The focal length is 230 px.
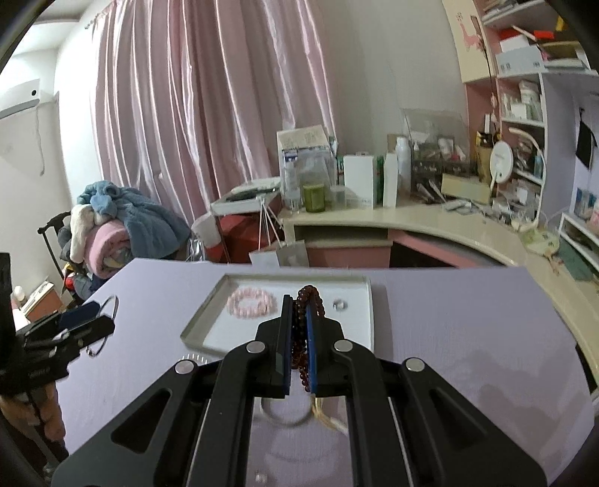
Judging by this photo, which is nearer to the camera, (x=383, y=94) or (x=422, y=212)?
(x=422, y=212)

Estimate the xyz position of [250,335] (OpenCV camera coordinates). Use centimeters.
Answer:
(-7.9, 15.0, 34.9)

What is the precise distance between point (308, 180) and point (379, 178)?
25.7cm

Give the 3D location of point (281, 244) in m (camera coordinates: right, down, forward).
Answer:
(-0.060, 0.004, 0.800)

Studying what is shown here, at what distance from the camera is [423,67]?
0.74 m

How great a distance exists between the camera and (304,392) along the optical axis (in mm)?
251

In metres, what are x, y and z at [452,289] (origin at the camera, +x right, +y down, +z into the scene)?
(0.293, 0.088, 0.366)

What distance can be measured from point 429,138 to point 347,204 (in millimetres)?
506

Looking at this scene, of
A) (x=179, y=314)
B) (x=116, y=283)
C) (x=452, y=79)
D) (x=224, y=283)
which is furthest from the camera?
(x=452, y=79)

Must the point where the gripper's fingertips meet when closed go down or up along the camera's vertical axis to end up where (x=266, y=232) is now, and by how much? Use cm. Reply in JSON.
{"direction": "up", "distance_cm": 7.4}

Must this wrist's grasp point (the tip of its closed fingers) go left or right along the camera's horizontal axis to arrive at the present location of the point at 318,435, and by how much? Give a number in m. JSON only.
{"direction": "right", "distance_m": 0.021}

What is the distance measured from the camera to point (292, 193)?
805 millimetres

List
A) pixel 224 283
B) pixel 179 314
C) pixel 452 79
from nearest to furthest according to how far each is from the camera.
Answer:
pixel 179 314
pixel 224 283
pixel 452 79

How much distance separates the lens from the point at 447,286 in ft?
1.24

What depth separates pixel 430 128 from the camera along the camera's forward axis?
846 mm

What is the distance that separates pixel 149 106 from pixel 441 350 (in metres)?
1.65

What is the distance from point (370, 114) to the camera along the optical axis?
3.019 feet

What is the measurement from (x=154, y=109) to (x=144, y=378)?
131.5 centimetres

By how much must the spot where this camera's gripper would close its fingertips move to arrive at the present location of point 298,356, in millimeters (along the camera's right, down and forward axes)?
(-1, 20, -23)

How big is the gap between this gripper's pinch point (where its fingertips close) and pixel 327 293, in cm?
29.6

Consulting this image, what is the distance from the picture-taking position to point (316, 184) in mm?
803

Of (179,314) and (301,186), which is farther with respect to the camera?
(301,186)

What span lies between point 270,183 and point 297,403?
883 mm

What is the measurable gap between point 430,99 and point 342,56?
46.3 cm

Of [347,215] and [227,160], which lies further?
[227,160]

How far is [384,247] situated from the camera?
2.581 feet

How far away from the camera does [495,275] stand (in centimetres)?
36.4
